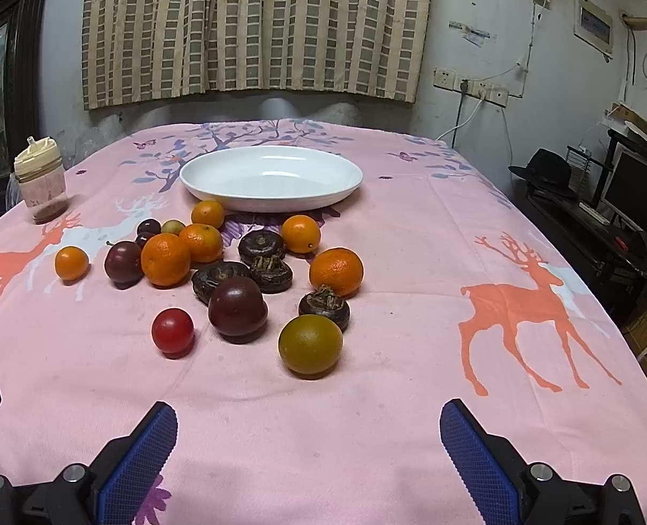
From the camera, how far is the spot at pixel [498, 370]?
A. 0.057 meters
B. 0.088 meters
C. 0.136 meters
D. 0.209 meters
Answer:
D.
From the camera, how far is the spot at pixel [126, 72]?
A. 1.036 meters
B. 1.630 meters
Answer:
A.
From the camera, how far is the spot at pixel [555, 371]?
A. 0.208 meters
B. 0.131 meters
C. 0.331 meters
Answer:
A.
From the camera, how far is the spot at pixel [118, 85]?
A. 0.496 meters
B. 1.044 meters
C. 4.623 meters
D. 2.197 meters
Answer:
B.
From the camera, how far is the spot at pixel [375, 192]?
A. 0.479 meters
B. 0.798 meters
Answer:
A.
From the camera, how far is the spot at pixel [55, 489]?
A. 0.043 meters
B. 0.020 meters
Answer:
A.
